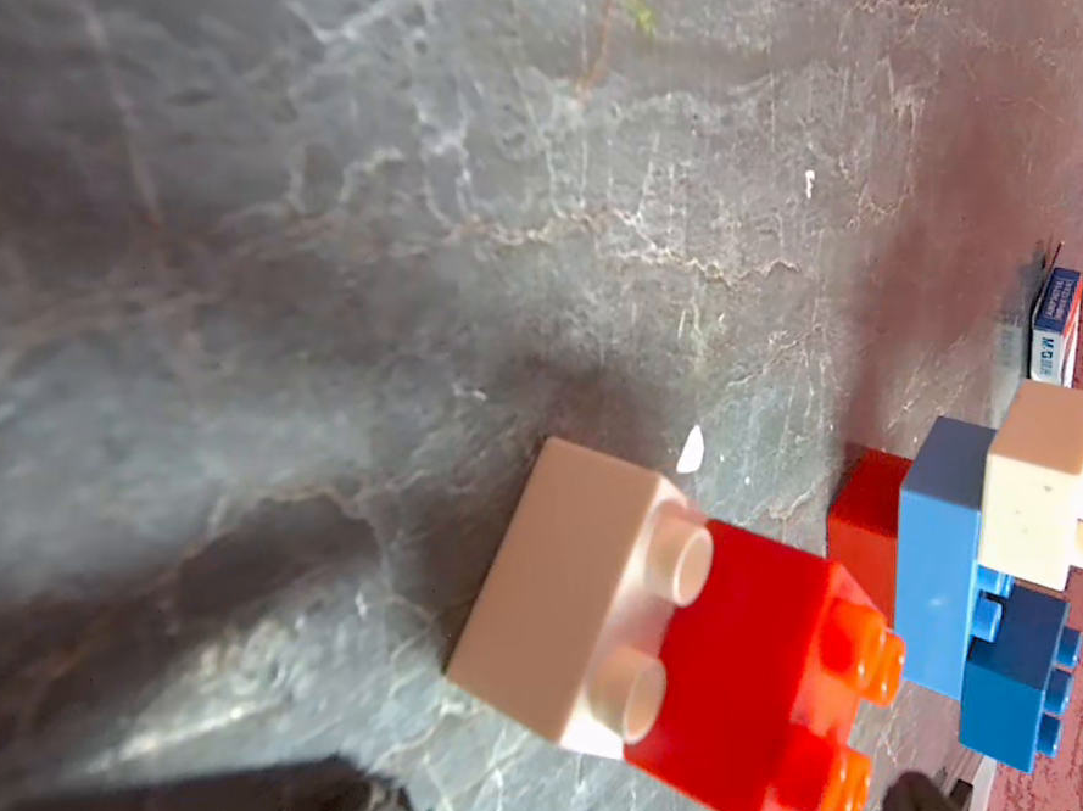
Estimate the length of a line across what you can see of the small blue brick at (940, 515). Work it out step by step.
Physical span ≈ 7.0 cm
Endpoints: (923, 686), (951, 420)
Span in pixels = √((951 − 923)² + (686 − 420)²) = 267 px
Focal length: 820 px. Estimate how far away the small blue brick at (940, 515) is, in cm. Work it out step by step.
Distance = focal length × physical span ÷ span in pixels = 820 × 7.0 ÷ 267 = 21.5 cm
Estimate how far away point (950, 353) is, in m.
0.31
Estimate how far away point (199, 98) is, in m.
0.07
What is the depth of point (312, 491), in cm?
8.2
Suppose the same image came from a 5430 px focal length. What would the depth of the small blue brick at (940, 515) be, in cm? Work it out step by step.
Distance = focal length × physical span ÷ span in pixels = 5430 × 7.0 ÷ 267 = 142.4 cm
